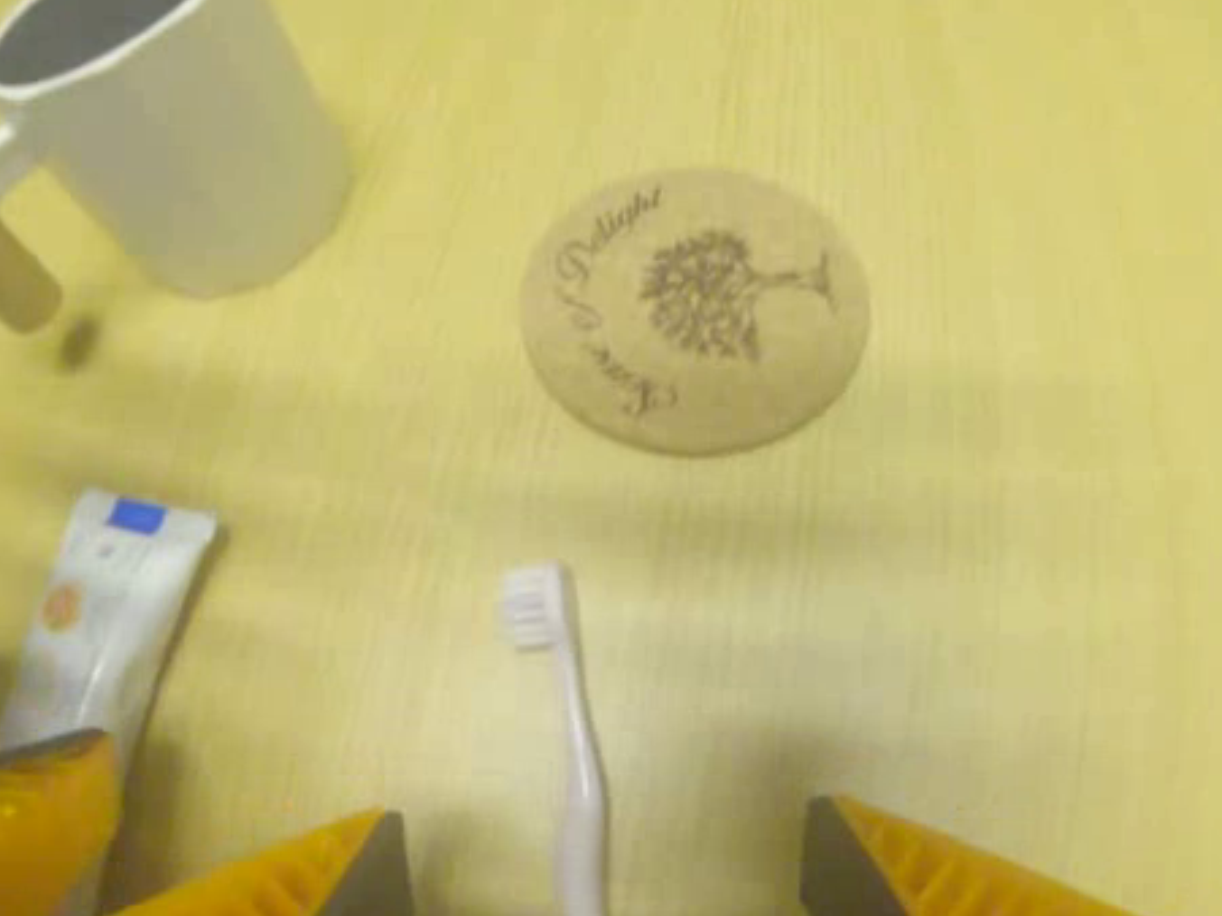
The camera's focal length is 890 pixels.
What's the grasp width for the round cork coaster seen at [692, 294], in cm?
10.1 cm or so.
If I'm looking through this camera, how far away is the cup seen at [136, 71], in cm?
The depth is 17.8 cm.
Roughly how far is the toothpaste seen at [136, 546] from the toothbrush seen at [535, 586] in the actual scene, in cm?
Around 11.8 cm.
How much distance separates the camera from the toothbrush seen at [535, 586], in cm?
Its depth is about 22.4 cm.
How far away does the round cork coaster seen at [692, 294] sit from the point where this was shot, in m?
Somewhere near 0.252 m.
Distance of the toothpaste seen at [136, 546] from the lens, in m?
I'd say 0.235 m.
